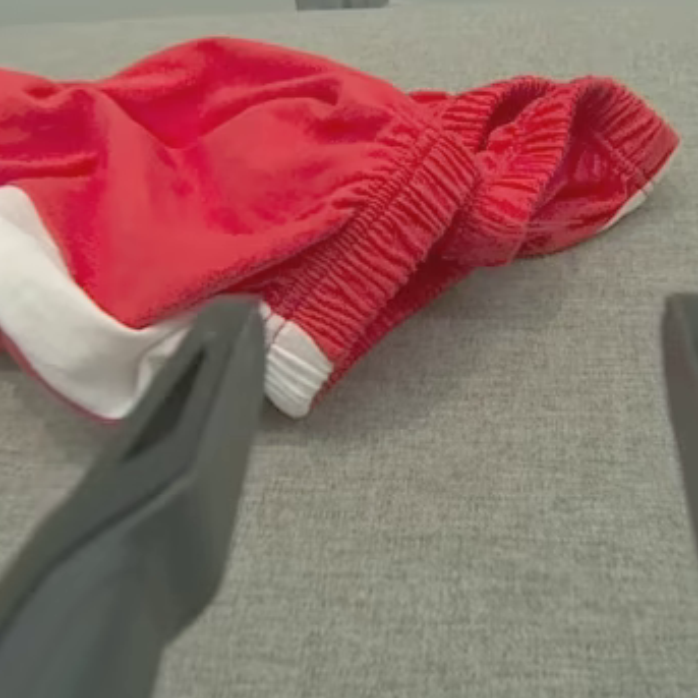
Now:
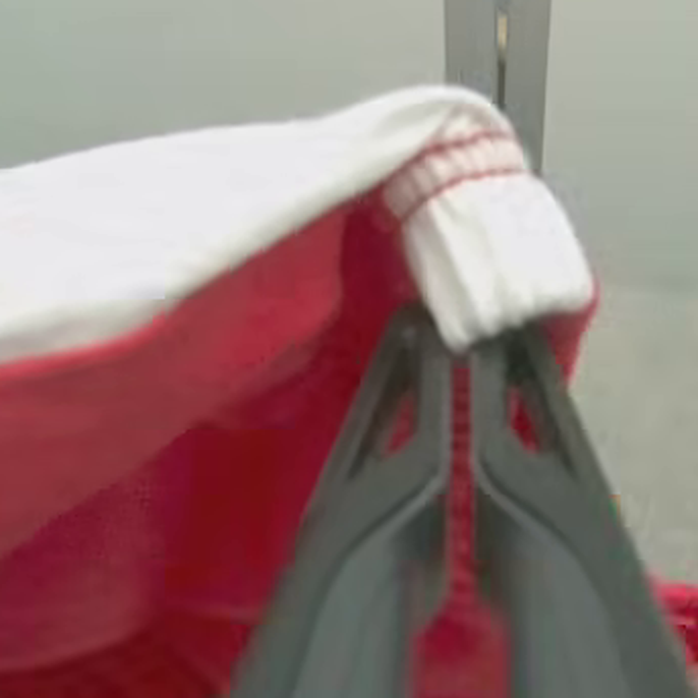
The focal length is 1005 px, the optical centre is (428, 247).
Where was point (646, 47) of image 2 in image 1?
out of view
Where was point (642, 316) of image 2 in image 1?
[493, 2]
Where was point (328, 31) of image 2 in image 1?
out of view
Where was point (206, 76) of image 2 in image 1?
out of view
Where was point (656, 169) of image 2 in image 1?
out of view
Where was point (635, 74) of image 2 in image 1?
out of view
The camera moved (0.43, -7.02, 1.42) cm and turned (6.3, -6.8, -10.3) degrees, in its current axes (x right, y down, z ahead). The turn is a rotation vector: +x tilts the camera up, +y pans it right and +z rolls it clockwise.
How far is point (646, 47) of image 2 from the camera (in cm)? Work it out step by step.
In image 1: out of view, so can't triangulate
Depth ≈ 68.8 cm
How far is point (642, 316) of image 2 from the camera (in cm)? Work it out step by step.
In image 1: (493, 2)
Lens distortion: small
Without the rotation = (493, 2) rotated by (-6.3, 6.8, 10.3) degrees = (644, 139)
Parallax in y = 139 - 316 = -177 px
Pixels from centre = 139 - 247 = -108 px
Depth = (focal length × move down - pixels from centre × move ahead) / parallax = (1005 × (-7.02) - (-108) × 1.42) / (-177) = (-7055.1 - (-153.36)) / (-177) = -6901.74 / (-177) = 39.0 cm
